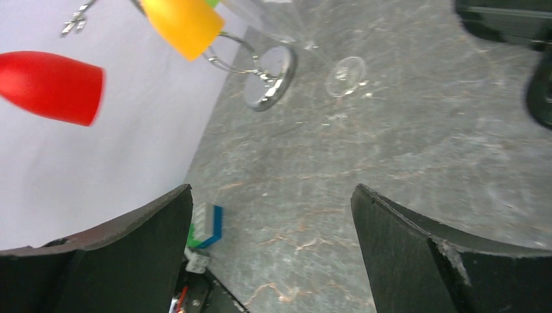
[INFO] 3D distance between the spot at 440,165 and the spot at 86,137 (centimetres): 75
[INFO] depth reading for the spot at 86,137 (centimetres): 69
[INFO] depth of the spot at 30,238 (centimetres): 65
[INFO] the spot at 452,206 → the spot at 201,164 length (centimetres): 57
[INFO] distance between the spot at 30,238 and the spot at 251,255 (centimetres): 57
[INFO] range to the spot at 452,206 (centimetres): 25
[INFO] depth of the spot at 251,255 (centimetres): 43
